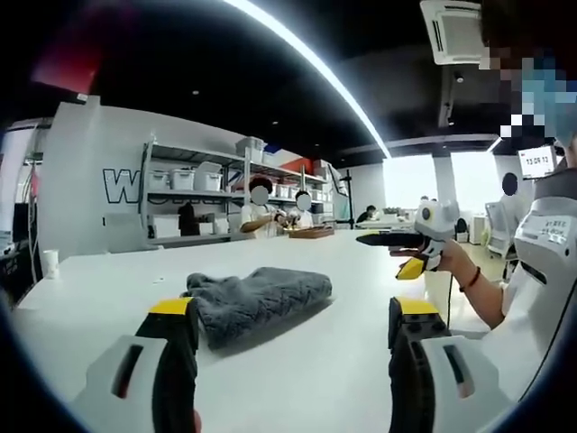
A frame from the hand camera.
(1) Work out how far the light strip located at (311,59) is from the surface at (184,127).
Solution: 220.5 cm
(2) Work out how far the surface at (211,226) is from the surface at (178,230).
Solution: 53.8 cm
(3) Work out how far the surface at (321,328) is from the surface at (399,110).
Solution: 409.1 cm
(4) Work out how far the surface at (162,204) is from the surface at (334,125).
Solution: 356.5 cm
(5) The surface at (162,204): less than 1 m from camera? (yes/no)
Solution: no
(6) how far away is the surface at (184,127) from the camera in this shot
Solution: 249.7 cm
